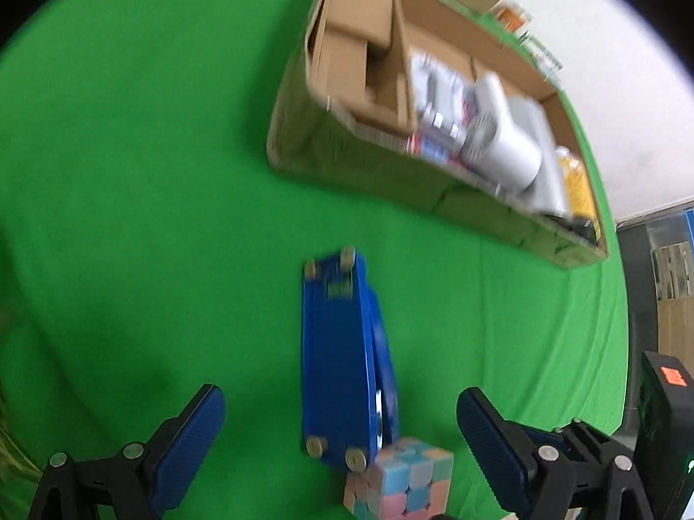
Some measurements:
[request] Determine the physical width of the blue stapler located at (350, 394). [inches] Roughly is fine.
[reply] 2 inches
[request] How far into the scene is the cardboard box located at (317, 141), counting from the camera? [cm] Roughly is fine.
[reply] 17 centimetres
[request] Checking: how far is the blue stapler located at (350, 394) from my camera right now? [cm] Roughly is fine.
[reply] 17 centimetres
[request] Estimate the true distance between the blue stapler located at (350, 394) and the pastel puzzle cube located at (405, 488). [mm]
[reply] 77 millimetres
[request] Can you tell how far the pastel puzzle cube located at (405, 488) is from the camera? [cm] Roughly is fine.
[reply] 17 centimetres
